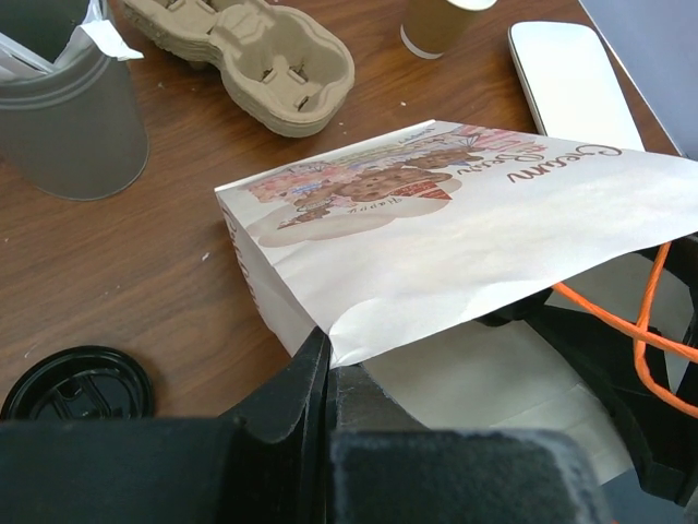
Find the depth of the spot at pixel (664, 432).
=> The camera is 7.4 inches from the spot at pixel (664, 432).
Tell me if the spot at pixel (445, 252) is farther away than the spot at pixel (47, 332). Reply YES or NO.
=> NO
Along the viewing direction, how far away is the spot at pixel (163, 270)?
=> Close to 14.3 inches.
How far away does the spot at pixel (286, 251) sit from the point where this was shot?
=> I'd estimate 7.0 inches.
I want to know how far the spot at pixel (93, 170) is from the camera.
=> That's 12.6 inches.
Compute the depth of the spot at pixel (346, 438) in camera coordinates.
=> Around 1.3 inches.
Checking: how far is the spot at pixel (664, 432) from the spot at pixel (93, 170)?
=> ~15.4 inches
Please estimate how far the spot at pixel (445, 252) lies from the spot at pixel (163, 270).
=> Roughly 11.5 inches in a straight line.
